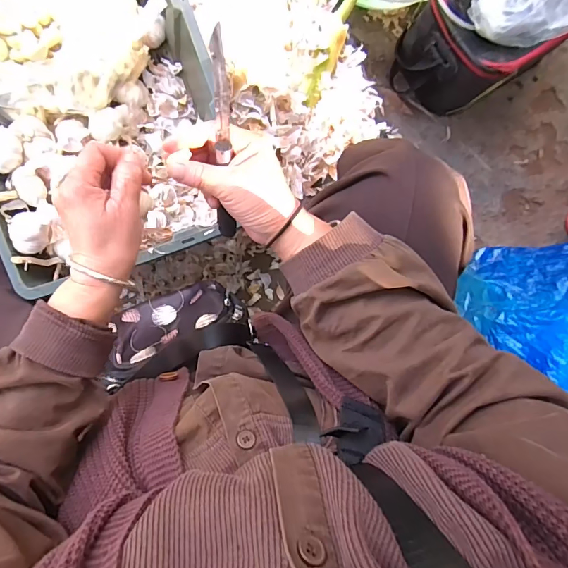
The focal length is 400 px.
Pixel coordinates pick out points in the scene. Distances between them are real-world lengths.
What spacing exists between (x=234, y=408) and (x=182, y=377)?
0.108 meters

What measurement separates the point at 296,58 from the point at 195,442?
0.618 metres

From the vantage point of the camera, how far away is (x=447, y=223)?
0.374m

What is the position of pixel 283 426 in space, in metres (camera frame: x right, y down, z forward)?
(-0.003, 0.105, 0.303)

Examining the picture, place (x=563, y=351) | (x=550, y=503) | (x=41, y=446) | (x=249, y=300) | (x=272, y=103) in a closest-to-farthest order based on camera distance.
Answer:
(x=550, y=503)
(x=41, y=446)
(x=563, y=351)
(x=272, y=103)
(x=249, y=300)

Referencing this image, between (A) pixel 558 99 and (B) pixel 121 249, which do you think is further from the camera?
(A) pixel 558 99

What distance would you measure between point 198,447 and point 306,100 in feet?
1.891

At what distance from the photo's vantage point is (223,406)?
0.970 ft

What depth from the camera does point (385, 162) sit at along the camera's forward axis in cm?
38.4

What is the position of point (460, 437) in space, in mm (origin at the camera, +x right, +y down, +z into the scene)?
(113, 101, 284)

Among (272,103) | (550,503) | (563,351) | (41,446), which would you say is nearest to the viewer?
(550,503)

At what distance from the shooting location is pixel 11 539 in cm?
21.6

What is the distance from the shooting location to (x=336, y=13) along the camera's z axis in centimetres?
68.4

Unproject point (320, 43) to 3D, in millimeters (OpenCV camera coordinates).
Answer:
(55, -396, 669)

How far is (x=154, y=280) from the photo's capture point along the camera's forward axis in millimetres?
784

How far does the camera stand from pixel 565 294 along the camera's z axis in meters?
0.605

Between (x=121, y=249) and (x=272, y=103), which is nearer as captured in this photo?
(x=121, y=249)

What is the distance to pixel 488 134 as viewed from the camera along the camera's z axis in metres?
0.883

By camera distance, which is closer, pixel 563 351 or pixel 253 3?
pixel 563 351

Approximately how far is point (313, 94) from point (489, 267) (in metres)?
0.395

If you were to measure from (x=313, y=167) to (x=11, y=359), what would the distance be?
538 millimetres

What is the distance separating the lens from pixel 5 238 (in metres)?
0.498

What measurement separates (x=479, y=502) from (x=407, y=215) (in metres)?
0.231
